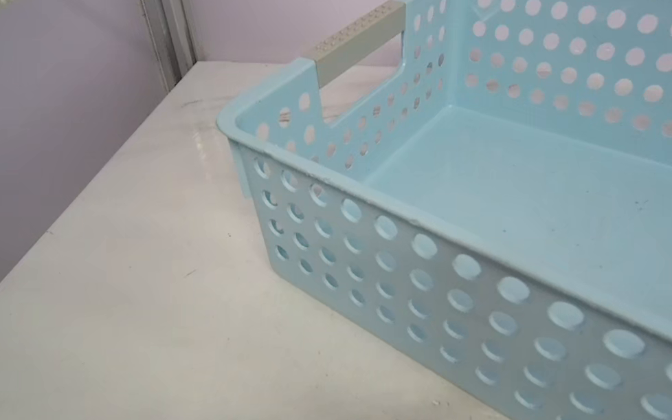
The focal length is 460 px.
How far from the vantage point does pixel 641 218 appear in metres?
0.26

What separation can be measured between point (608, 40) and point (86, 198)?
333 millimetres

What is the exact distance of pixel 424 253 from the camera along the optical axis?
5.79 inches

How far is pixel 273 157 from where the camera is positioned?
0.17 m

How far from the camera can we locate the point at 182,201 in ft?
0.99

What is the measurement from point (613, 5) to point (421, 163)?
0.410ft

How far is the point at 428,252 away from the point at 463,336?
0.122 feet

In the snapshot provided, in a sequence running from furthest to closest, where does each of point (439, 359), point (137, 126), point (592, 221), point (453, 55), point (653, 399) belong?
point (137, 126)
point (453, 55)
point (592, 221)
point (439, 359)
point (653, 399)

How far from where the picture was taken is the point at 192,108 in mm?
406

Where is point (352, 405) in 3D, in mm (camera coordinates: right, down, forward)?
(7, 77, 186)

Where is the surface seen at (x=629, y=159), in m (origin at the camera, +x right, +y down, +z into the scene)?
(0.179, -0.027, 0.297)

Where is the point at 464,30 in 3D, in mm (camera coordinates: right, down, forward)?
(83, -107, 322)

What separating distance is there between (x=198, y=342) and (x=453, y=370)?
11.8 centimetres

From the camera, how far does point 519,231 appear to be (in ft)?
0.84

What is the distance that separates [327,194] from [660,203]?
0.21 meters

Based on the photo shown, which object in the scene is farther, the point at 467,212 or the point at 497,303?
the point at 467,212

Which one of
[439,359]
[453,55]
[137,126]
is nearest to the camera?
[439,359]

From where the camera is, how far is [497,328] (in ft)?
0.48

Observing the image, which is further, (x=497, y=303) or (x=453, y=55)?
(x=453, y=55)

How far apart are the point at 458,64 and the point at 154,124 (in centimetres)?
24.3

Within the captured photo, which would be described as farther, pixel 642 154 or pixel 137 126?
pixel 137 126

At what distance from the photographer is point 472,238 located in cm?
13.3

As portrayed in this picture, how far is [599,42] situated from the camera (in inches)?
10.94
